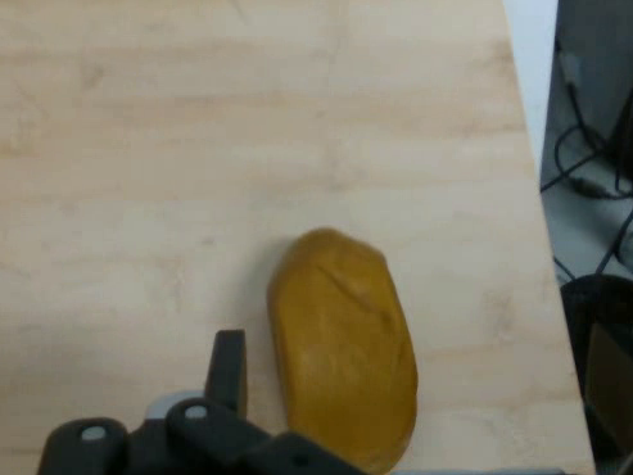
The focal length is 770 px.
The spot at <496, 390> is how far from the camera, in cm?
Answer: Approx. 31.9 cm.
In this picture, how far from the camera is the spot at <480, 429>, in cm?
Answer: Approx. 31.3 cm.
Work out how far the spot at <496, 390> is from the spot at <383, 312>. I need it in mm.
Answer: Approx. 76 mm.
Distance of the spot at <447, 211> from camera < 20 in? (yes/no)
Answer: Yes.
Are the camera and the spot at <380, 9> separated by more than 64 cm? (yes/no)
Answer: No.
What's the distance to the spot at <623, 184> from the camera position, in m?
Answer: Approx. 1.038 m.
